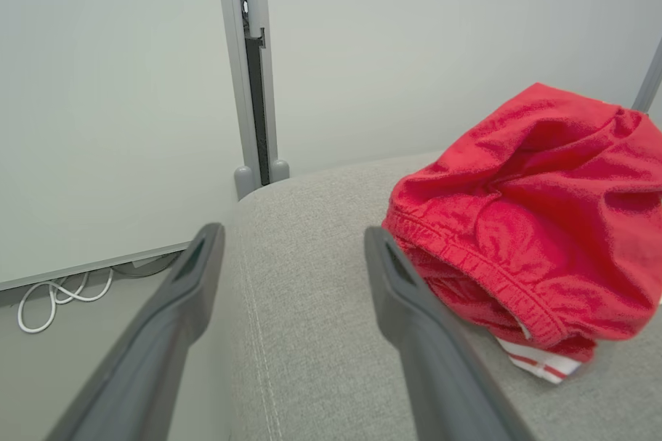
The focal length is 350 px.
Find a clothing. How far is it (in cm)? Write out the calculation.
Position in the image: (533, 220)
Edges: (477, 125), (642, 328)
Size in pixels = sqrt((642 - 477)^2 + (328 - 125)^2) = 262 px
True size ≈ 15.4 cm
Depth = focal length * true size / size in pixels = 350 * 15.4 / 262 = 20.6 cm
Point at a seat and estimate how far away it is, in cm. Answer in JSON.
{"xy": [307, 365], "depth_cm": 24.5}
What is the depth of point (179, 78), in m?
0.62
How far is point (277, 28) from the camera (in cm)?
62.0
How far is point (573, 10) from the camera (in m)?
0.76
